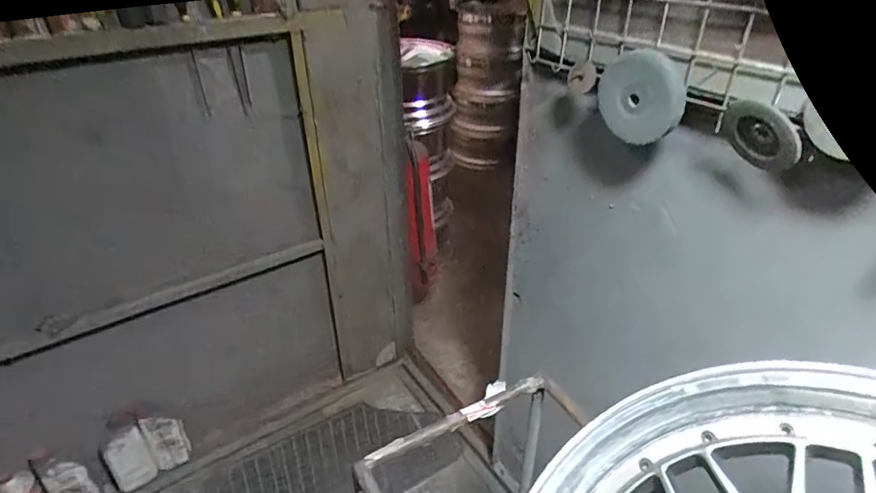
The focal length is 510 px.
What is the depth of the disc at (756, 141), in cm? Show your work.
Endpoints: (722, 134), (799, 134)
Physical size ~ 9.2 cm
Apparent size = 799 - 722 = 77 px
Distance = focal length * physical size / apparent size = 510 * 9.2 / 77 = 60.9 cm
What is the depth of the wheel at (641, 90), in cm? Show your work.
Endpoints: (641, 48), (641, 145)
Physical size ~ 13.6 cm
Apparent size = 145 - 48 = 97 px
Distance = focal length * physical size / apparent size = 510 * 13.6 / 97 = 71.5 cm
